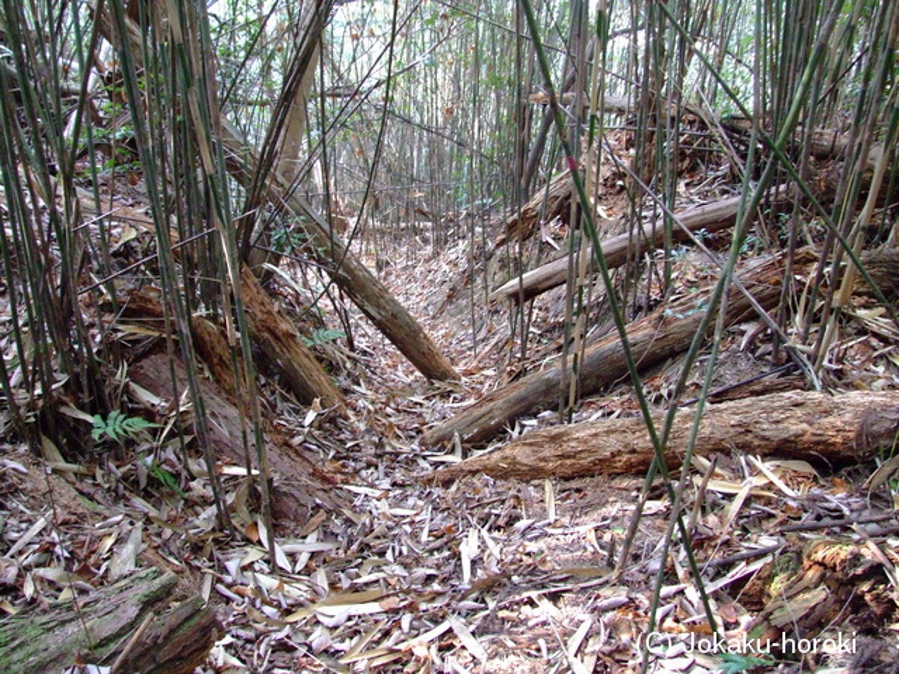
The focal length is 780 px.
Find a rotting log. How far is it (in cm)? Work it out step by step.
Location: (610, 355)
Edges: (424, 443), (812, 257)
Apparent size = √((812 − 424)² + (443 − 257)²) = 430 px
Actual size ≈ 199.7 cm
Depth = focal length × actual size ÷ apparent size = 780 × 199.7 ÷ 430 = 362.2 cm
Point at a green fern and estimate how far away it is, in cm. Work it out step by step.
Location: (120, 426)
Edges: (90, 433), (159, 424)
Apparent size = √((159 − 90)² + (433 − 424)²) = 70 px
Actual size ≈ 23.8 cm
Depth = focal length × actual size ÷ apparent size = 780 × 23.8 ÷ 70 = 265.2 cm
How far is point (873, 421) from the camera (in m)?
2.469
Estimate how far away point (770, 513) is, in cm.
243.8
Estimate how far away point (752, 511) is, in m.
2.459
